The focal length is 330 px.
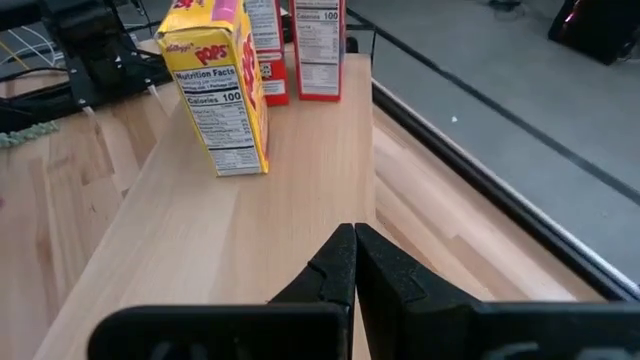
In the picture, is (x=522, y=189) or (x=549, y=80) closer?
(x=522, y=189)

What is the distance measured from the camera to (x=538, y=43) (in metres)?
2.297

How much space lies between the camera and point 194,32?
0.573 ft

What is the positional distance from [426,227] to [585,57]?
256.9 cm

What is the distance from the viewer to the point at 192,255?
0.222 metres

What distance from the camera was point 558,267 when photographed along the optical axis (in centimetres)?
36.8

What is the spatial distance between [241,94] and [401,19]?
8.959 feet

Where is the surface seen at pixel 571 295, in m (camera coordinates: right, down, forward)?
(0.264, 0.125, 0.347)

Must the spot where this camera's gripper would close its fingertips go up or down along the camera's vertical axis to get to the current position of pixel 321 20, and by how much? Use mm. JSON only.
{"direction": "up", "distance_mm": 148}

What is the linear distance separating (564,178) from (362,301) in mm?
1821

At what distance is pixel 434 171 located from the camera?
1.512ft

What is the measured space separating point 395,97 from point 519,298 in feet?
1.127

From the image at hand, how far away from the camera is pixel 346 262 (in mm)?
75

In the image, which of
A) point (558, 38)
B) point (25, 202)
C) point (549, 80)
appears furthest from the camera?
point (558, 38)

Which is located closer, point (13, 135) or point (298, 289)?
point (298, 289)

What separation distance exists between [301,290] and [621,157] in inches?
84.02

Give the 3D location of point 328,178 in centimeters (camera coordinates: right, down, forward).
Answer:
(0.1, -0.1, 26.5)

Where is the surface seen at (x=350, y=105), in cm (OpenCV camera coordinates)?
(2.3, -7.5, 32.5)

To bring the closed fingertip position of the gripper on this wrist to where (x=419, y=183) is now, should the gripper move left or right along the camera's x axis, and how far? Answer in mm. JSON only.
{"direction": "right", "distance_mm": 116}

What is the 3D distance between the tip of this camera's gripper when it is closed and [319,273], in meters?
0.042

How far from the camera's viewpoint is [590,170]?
1555mm

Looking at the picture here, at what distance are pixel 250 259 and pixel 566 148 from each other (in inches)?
75.98

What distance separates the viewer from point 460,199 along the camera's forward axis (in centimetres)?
43.0

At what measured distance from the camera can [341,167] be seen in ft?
0.894

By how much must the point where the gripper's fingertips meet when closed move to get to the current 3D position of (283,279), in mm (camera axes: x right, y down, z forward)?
(-39, 46, 102)

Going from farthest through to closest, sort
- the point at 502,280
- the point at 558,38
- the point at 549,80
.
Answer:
the point at 558,38, the point at 549,80, the point at 502,280

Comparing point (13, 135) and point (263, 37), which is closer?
point (263, 37)
